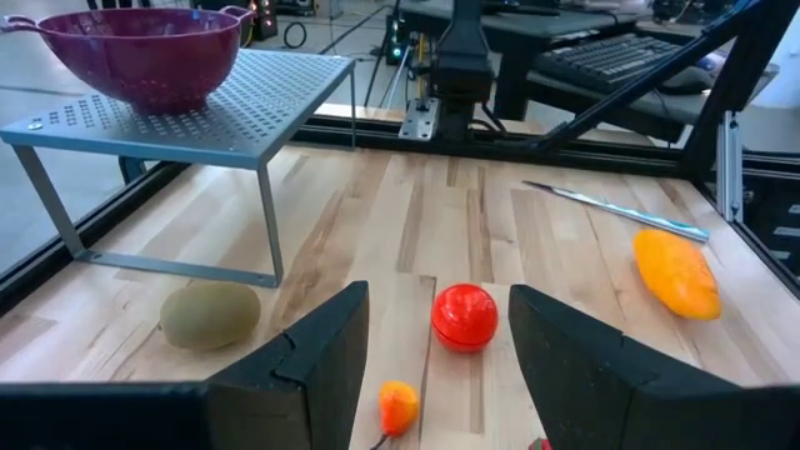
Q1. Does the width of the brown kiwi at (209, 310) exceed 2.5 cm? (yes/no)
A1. Yes

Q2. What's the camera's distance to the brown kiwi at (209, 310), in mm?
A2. About 299 mm

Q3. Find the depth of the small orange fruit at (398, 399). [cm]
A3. About 26.7 cm

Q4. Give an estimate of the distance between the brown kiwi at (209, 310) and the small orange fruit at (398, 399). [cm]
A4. About 15.3 cm

